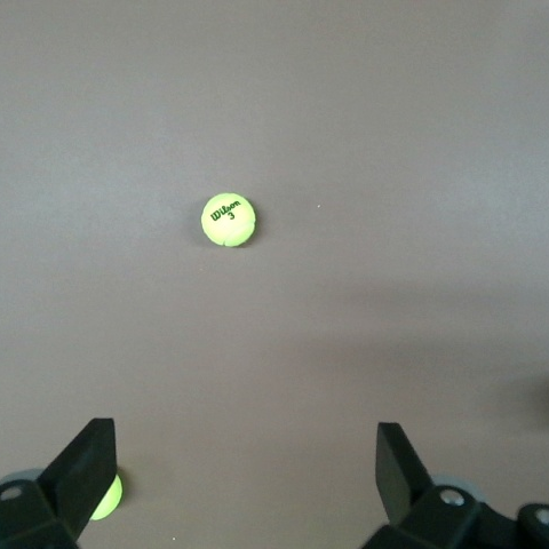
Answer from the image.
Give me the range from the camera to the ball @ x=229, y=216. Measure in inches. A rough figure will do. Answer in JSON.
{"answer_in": 21}

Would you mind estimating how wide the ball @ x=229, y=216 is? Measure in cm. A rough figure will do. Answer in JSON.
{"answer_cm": 7}

